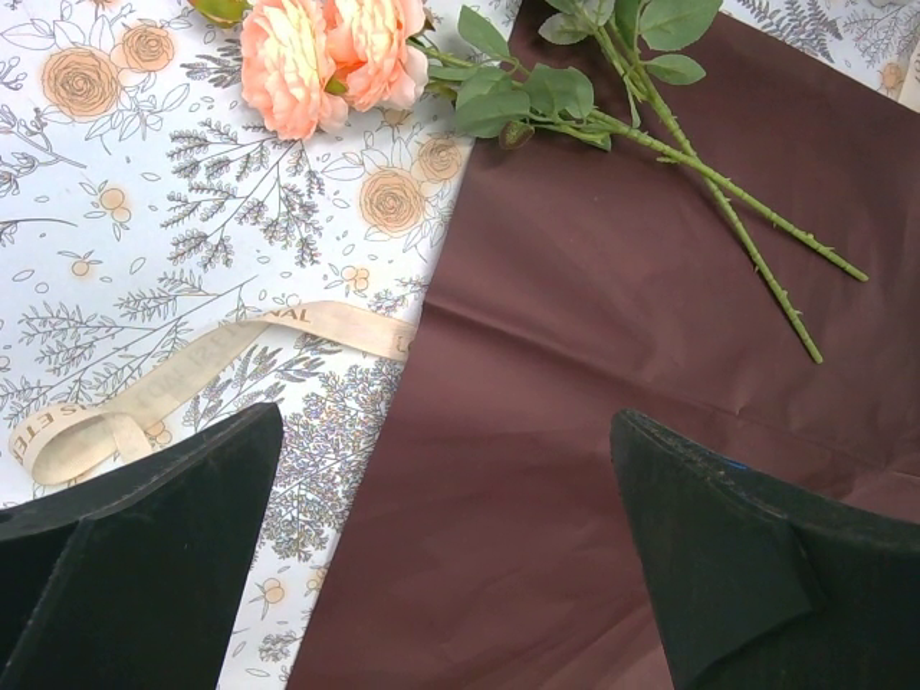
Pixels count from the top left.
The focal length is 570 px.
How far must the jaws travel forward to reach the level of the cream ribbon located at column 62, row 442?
About 7.3 centimeters.
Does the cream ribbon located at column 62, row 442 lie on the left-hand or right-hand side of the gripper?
Left!
